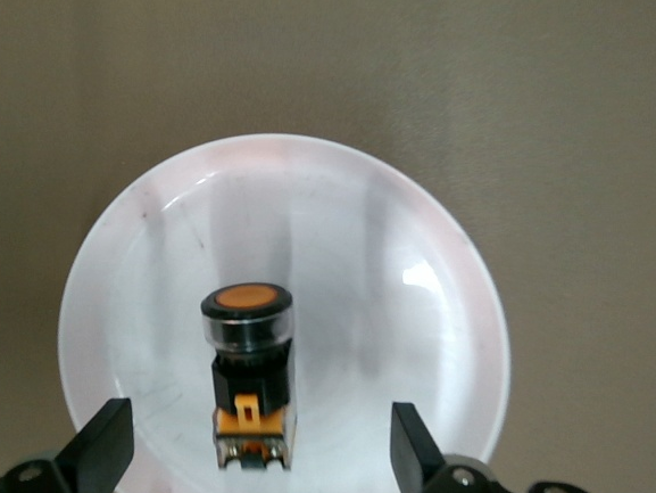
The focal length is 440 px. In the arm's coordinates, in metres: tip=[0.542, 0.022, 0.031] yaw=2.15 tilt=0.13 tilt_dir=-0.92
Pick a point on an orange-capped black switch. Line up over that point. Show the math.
Orange-capped black switch: at (249, 370)
Spot straight below the gripper: (265, 412)
Gap right in the picture ≈ -0.006 m
Gap up in the picture ≈ 0.016 m
Picture right, in the arm's axes = (cos(yaw), sin(yaw)) = (cos(2.15), sin(2.15)) = (-0.547, 0.837)
Picture up, in the arm's axes = (-sin(yaw), cos(yaw)) = (-0.837, -0.547)
Move = gap right * picture right + gap up * picture up = -0.006 * (-0.547, 0.837) + 0.016 * (-0.837, -0.547) = (-0.010, -0.014) m
Target = tip + move = (0.542, 0.022) + (-0.010, -0.014) = (0.532, 0.008) m
Distance to move = sqrt((-0.010)^2 + (-0.014)^2) = 0.017 m
Lined up before the move (within 0.02 m)? 0.017 < 0.02, so yes
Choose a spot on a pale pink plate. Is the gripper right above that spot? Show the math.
Pale pink plate: at (430, 318)
Spot straight below the gripper: (265, 412)
Gap right in the picture ≈ 0.064 m
Gap up in the picture ≈ 0.029 m
Picture right, in the arm's axes = (cos(yaw), sin(yaw)) = (cos(2.15), sin(2.15)) = (-0.547, 0.837)
Picture up, in the arm's axes = (-sin(yaw), cos(yaw)) = (-0.837, -0.547)
Move = gap right * picture right + gap up * picture up = 0.064 * (-0.547, 0.837) + 0.029 * (-0.837, -0.547) = (-0.059, 0.038) m
Target = tip + move = (0.542, 0.022) + (-0.059, 0.038) = (0.483, 0.060) m
Distance to move = sqrt((-0.059)^2 + 0.038^2) = 0.070 m
Lined up (within 0.02 m)? 0.070 >= 0.02, so no
